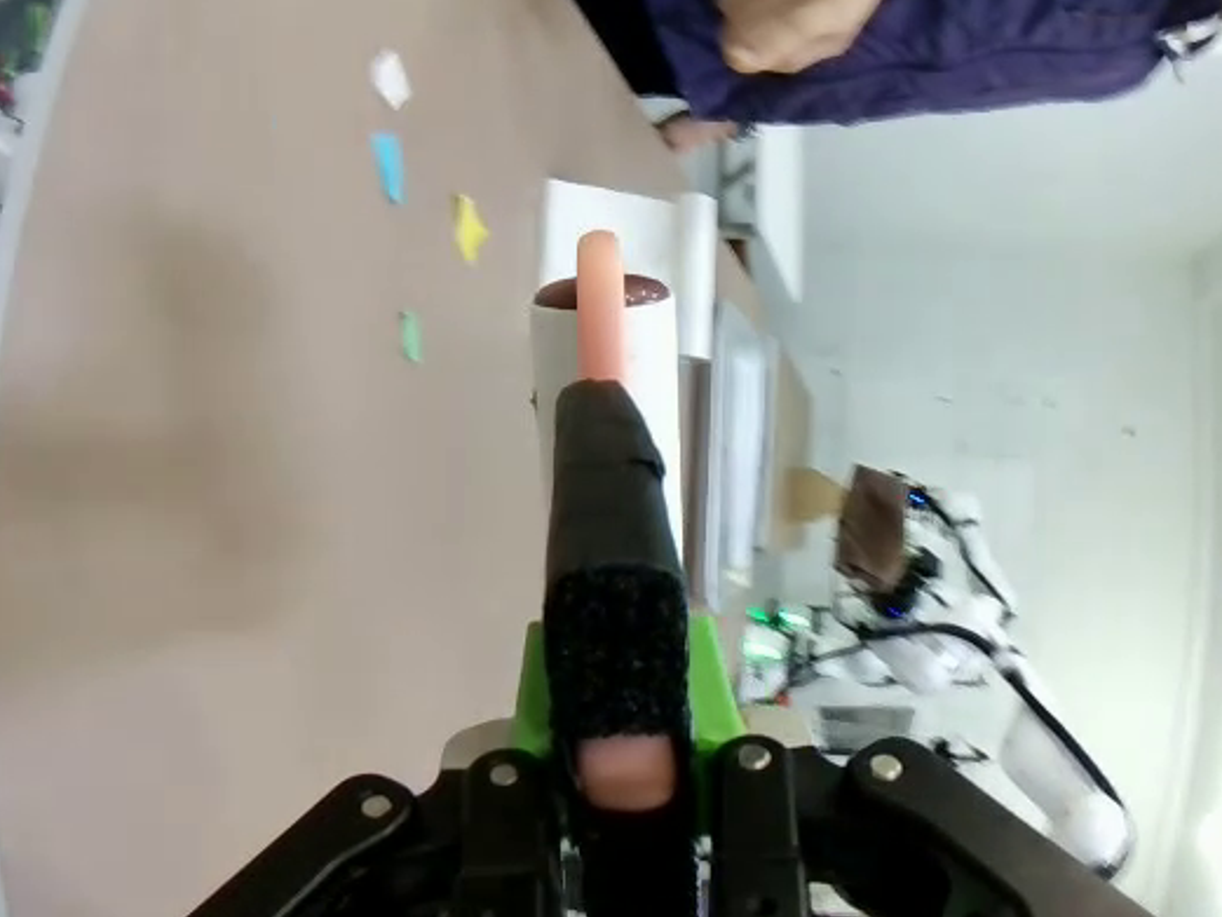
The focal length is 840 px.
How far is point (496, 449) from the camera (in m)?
0.466
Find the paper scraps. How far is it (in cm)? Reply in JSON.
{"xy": [470, 226], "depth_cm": 42.3}
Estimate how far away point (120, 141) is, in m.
0.210
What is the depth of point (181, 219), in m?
0.239
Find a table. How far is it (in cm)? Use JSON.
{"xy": [170, 458], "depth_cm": 24.2}
